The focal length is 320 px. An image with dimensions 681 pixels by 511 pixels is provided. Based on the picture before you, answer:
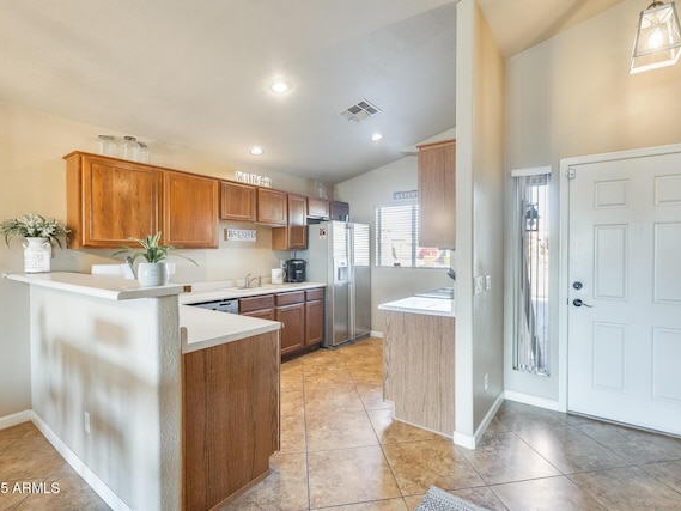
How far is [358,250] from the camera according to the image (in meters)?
5.09

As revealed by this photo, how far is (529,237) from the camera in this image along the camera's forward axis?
9.39 ft

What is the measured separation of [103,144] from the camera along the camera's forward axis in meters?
3.03

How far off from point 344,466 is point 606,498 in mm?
1506

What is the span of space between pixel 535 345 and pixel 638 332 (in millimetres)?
746

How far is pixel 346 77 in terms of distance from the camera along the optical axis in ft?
9.36

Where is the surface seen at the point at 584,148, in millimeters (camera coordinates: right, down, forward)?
(2086, -907, 2604)

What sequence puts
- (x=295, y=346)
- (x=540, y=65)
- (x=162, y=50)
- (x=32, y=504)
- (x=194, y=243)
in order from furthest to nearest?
(x=295, y=346)
(x=194, y=243)
(x=540, y=65)
(x=162, y=50)
(x=32, y=504)

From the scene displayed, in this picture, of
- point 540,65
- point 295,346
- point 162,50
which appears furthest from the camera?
point 295,346

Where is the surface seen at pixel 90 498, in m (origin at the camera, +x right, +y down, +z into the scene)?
(-1.42, 1.39, 1.91)

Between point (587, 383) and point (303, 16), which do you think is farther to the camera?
point (587, 383)

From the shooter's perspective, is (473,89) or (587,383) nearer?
(473,89)

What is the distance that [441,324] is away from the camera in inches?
93.8

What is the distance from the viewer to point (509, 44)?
2743 mm

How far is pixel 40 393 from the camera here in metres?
2.73

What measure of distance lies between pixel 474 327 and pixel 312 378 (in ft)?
6.70

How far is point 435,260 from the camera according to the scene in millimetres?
4776

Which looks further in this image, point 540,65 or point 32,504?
point 540,65

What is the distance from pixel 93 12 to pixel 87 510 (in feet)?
9.32

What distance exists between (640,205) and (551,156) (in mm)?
781

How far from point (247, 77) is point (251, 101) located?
344mm

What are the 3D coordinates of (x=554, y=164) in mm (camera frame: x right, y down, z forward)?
(1910, -808, 2731)

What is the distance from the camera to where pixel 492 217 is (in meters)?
2.64
